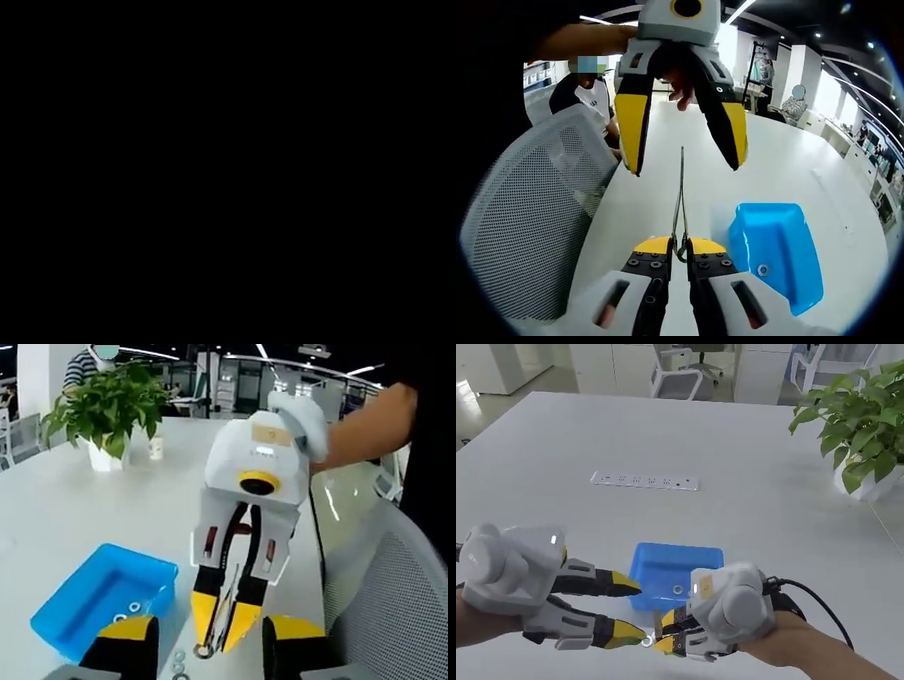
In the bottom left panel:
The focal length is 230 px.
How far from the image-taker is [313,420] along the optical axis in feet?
0.445

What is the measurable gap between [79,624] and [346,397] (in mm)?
6504

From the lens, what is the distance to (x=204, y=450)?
2.955 feet

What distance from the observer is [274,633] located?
0.085m

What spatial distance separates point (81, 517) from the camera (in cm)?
43.1

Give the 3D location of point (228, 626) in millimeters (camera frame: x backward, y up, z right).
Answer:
(-163, -89, 5)

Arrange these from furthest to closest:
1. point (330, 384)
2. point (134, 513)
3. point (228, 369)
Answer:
point (228, 369)
point (330, 384)
point (134, 513)

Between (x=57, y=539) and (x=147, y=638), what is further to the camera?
(x=57, y=539)

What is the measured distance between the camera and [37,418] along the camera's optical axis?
1.729m

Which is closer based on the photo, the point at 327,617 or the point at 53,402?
the point at 327,617

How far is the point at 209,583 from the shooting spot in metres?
0.174

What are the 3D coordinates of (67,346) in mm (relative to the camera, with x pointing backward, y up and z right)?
(-1949, 2270, -2055)

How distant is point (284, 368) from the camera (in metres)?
4.988

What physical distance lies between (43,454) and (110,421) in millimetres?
625

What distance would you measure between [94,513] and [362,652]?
0.544m

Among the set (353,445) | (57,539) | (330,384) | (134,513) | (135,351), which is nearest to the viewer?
(353,445)

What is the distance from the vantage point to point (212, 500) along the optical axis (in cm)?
19.1

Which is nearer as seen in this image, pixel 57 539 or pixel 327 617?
pixel 327 617

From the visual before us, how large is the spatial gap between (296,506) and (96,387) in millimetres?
665

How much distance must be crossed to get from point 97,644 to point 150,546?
0.323m

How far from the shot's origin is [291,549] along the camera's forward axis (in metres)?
0.406

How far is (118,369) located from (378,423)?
0.646 metres

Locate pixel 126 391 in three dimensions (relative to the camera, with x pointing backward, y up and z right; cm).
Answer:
(-52.6, 33.3, -26.1)
